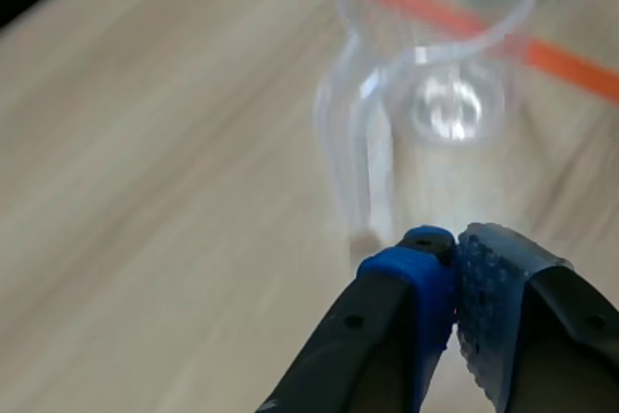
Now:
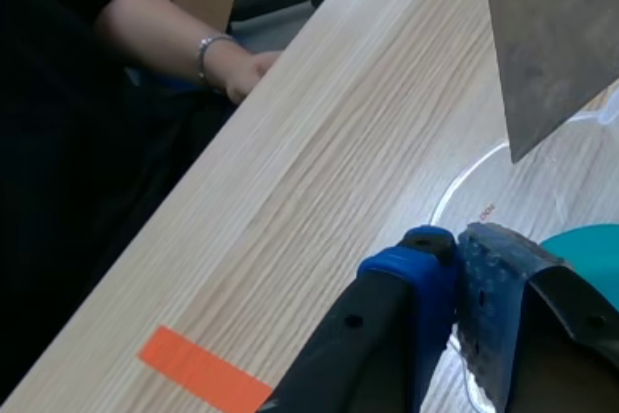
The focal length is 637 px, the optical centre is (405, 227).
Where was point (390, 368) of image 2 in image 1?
on the gripper
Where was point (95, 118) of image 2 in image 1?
out of view
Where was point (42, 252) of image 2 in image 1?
out of view
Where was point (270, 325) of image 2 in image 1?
out of view
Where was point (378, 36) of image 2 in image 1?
out of view
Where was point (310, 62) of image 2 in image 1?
out of view
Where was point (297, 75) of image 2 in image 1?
out of view
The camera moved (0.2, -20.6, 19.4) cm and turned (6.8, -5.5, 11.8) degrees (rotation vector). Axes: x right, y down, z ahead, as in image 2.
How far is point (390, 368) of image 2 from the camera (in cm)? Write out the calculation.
Match in image 1: it moves with the camera, so can't triangulate
Depth ≈ 9.3 cm
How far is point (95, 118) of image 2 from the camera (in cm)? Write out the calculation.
Match in image 1: out of view, so can't triangulate
Depth ≈ 54.5 cm
